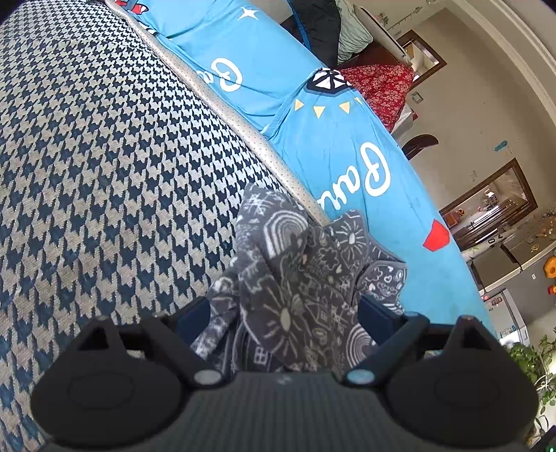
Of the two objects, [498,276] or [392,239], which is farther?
[498,276]

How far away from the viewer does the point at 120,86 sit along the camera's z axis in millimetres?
248

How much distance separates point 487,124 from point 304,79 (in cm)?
395.4

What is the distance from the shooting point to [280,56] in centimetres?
34.9

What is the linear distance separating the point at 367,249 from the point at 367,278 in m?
0.05

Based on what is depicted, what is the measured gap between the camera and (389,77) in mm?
1008

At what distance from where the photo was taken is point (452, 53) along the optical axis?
2.47m

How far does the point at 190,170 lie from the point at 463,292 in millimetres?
533

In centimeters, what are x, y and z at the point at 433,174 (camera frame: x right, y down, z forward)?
(220.7, -96.2, 327.7)

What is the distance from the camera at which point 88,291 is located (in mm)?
146

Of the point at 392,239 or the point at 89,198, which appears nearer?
the point at 89,198

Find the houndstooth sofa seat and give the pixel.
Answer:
(104, 156)

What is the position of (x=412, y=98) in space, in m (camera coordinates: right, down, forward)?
(1.919, -2.111, 3.113)

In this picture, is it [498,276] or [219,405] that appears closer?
[219,405]

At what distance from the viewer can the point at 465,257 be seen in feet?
6.92

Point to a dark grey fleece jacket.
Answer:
(299, 274)

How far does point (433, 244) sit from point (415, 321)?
1.288ft

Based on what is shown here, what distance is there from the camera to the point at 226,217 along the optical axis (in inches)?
10.89

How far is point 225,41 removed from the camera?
350 mm
